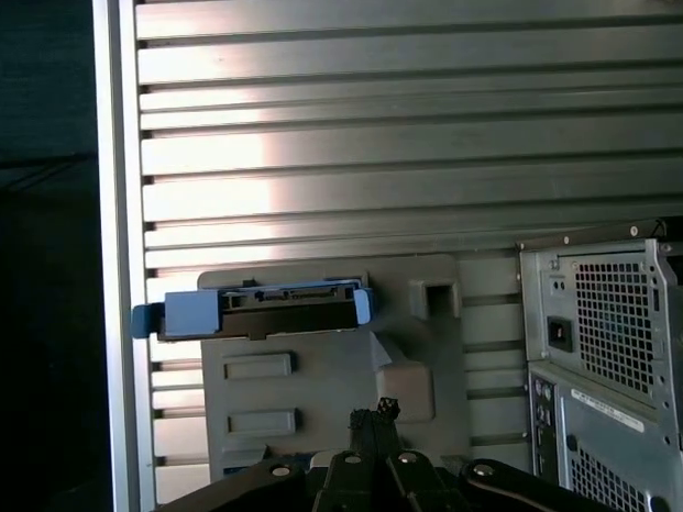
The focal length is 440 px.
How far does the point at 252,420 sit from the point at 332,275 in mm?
134

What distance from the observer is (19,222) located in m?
1.20

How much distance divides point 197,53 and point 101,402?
3.670 feet

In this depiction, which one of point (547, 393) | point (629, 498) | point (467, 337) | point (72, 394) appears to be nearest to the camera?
point (629, 498)

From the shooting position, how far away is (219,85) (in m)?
0.38

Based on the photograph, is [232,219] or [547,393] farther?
[232,219]

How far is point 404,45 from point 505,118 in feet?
0.36

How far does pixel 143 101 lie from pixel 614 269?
1.258 feet

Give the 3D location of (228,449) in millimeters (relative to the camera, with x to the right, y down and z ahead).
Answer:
(-93, 159, 355)

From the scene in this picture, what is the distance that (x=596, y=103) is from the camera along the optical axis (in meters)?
0.38

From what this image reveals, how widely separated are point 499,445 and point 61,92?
4.606 feet

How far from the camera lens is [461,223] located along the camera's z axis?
37.3 cm

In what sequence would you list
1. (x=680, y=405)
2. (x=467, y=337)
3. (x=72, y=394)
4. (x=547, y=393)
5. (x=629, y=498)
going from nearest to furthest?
1. (x=680, y=405)
2. (x=629, y=498)
3. (x=547, y=393)
4. (x=467, y=337)
5. (x=72, y=394)

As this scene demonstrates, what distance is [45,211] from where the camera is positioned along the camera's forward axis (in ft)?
3.93

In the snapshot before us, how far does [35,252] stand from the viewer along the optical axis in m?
1.19

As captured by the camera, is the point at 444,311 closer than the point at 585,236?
No

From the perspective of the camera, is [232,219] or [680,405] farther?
[232,219]

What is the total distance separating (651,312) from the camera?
21.0 centimetres

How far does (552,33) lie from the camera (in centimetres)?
37.8

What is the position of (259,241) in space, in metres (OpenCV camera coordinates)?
(-0.070, -0.013, 0.372)

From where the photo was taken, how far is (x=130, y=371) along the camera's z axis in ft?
1.21

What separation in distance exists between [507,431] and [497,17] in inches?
14.16

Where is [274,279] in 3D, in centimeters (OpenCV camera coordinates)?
(-5.6, 2.0, 36.5)
